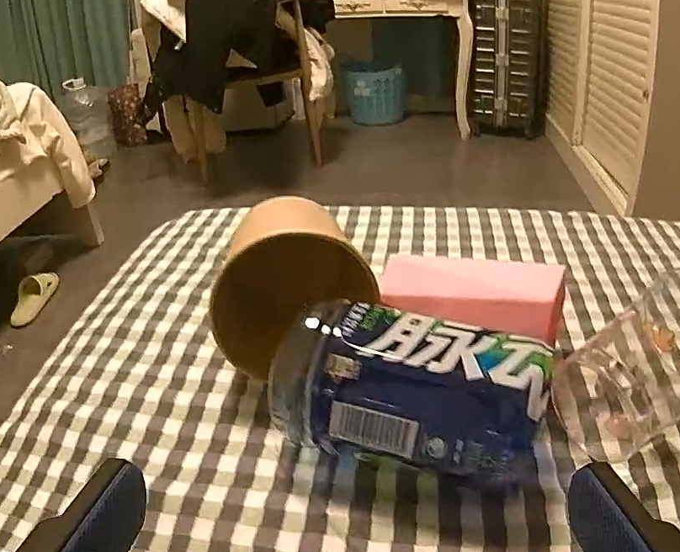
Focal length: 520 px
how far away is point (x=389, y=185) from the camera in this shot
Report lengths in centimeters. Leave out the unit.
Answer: 185.1
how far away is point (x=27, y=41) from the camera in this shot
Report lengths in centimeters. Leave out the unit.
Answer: 279.2
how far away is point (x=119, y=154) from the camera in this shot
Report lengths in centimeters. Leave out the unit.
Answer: 251.2
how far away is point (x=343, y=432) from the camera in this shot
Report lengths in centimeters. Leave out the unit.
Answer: 19.6
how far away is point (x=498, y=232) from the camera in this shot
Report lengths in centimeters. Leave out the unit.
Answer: 40.8
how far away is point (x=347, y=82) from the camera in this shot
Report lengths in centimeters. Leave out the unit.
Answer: 246.4
